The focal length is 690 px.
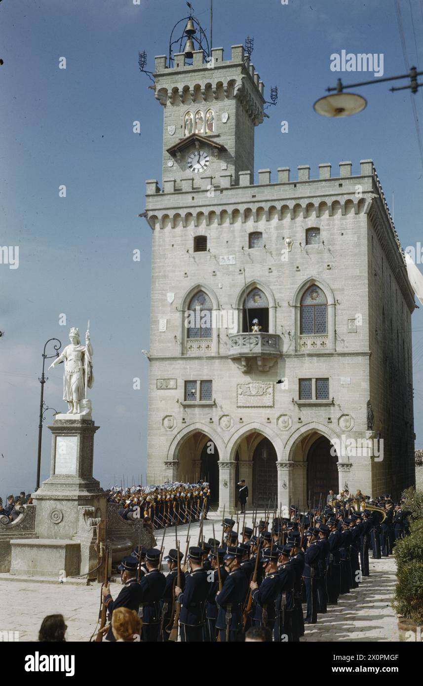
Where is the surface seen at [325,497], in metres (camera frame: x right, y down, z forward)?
(5.90, 8.01, 35.66)

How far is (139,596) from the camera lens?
337 inches

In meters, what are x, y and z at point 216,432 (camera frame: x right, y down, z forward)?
(0.27, 4.51, 34.72)

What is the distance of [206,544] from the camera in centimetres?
1360

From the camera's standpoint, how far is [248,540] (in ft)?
43.9

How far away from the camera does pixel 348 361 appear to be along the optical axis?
33062 millimetres

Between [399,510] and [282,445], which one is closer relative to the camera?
[399,510]

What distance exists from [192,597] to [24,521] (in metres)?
8.33

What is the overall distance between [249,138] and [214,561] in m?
34.6

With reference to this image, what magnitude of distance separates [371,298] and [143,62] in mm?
19531

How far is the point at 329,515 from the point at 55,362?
8.69 meters

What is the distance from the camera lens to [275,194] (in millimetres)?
35375

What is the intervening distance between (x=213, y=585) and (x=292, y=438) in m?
23.7

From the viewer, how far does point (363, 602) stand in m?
14.5

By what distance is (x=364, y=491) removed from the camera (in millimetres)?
31859

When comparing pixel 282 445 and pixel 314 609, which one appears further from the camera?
pixel 282 445

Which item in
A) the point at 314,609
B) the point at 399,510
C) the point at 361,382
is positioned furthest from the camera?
the point at 361,382

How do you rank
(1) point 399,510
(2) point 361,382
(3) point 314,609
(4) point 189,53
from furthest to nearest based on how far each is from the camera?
1. (4) point 189,53
2. (2) point 361,382
3. (1) point 399,510
4. (3) point 314,609

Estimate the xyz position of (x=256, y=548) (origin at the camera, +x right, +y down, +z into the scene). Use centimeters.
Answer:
(78, 353, 1188)

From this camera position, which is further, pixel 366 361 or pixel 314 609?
pixel 366 361

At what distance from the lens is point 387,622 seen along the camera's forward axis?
12359 mm

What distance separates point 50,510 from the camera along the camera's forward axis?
54.4 feet
